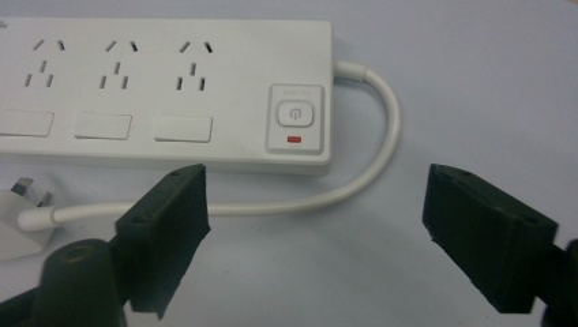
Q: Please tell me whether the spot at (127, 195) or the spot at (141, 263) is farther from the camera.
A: The spot at (127, 195) is further.
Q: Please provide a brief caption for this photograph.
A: White power strip between gripper fingers
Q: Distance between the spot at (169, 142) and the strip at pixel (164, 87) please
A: My estimate is 3.3 cm.
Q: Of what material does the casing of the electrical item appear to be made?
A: White plastic
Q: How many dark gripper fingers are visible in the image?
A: Two dark gripper fingers are visible.
